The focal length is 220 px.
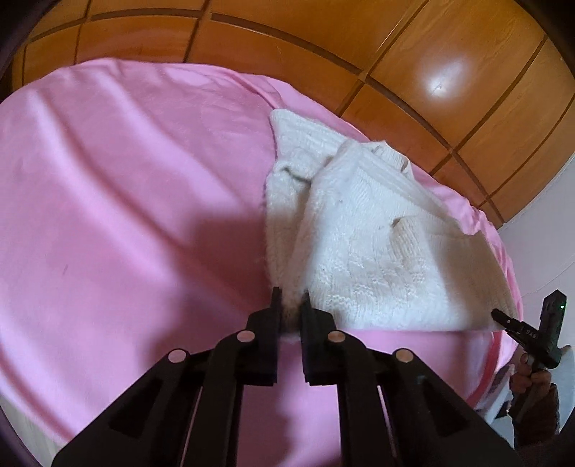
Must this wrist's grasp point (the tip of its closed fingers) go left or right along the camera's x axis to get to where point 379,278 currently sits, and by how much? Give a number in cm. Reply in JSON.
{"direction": "right", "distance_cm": 7.3}

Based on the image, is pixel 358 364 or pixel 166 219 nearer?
pixel 358 364

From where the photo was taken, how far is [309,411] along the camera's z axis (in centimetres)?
11.8

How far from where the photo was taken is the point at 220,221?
0.173 metres

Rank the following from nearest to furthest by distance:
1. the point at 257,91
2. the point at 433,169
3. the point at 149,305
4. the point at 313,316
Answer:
the point at 313,316, the point at 149,305, the point at 257,91, the point at 433,169

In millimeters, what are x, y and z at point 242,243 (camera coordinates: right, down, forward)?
(-36, 3, 172)

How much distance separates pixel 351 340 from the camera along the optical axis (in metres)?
0.074

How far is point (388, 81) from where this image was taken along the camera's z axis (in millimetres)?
388

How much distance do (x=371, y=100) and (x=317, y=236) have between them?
1.571ft

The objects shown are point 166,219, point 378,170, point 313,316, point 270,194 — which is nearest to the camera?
point 313,316

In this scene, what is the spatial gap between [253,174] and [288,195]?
0.048 m

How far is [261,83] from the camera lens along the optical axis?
1.210ft

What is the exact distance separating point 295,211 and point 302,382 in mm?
141

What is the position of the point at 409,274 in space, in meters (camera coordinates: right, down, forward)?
(0.109, 0.032, 0.176)

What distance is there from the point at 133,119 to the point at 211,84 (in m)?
0.186

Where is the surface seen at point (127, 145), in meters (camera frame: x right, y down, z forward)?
(-0.161, -0.094, 0.162)

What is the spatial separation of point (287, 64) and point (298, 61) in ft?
0.082

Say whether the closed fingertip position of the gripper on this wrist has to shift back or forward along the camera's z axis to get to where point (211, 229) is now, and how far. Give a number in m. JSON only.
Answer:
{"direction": "forward", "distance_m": 0.035}

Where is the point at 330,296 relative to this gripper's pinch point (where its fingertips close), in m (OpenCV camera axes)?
(0.027, 0.002, 0.006)

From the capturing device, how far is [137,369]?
89 mm

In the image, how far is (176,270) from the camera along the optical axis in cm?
13.3

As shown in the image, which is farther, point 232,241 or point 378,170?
point 378,170

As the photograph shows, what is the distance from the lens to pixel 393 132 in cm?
49.8

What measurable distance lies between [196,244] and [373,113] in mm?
527

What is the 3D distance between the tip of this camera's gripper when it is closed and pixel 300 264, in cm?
2.1

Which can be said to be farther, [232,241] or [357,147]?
[357,147]

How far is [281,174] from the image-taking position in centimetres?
22.1
